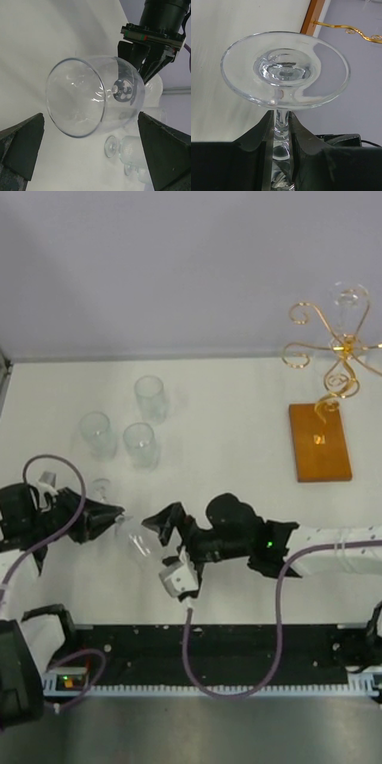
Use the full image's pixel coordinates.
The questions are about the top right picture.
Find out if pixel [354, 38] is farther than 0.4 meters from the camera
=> yep
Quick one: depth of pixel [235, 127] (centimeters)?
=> About 31.5 centimeters.
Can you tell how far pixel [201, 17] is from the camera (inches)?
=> Depth: 6.1 inches.
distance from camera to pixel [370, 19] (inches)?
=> I'd estimate 32.3 inches.
